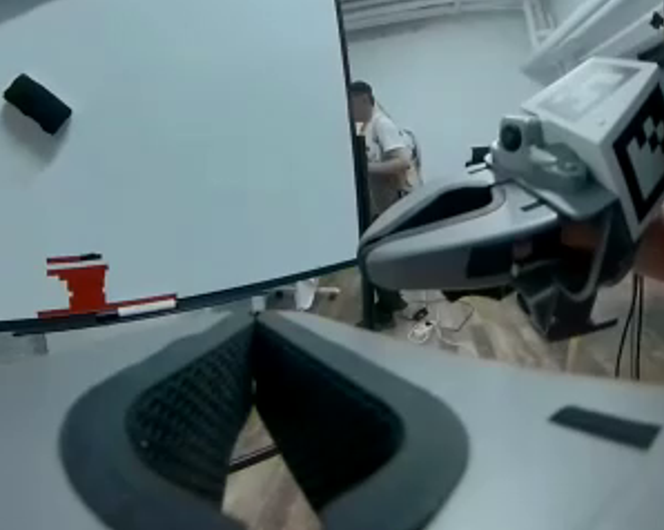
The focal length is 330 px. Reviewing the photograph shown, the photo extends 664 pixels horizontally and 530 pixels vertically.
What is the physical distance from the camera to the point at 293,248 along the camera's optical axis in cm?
66.8

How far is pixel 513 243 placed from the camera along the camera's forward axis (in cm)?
14.3

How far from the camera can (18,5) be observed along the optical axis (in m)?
0.27

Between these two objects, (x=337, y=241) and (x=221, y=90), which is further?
(x=337, y=241)

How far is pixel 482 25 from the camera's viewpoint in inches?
113.42

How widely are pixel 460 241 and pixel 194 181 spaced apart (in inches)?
19.36

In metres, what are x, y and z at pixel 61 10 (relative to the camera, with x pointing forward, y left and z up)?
(0.318, 0.428, 0.390)

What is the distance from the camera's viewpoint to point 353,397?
0.08m

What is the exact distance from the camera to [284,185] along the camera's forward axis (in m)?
0.64

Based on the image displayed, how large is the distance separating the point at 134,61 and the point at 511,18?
154.07 inches

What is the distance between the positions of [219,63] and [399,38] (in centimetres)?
332.8

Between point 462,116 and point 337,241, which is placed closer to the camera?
point 337,241

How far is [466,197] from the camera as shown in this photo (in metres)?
0.18

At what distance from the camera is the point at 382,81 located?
10.464 feet

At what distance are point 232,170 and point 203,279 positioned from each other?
0.659 ft

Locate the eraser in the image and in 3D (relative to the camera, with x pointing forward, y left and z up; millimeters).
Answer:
(36,108), at (326, 420, 202)

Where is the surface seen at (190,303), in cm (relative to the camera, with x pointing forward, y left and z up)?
(55.5, 23.5, -7.5)

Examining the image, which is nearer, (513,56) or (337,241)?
(337,241)
